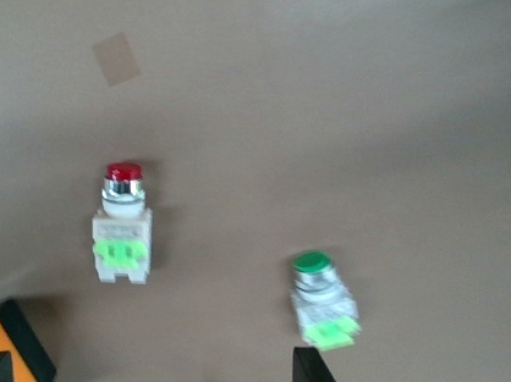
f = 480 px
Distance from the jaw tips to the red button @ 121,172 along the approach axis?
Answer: The red button @ 121,172: 15.3 centimetres.
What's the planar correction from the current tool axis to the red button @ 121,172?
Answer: Go 3.2 centimetres left and 5.5 centimetres up.
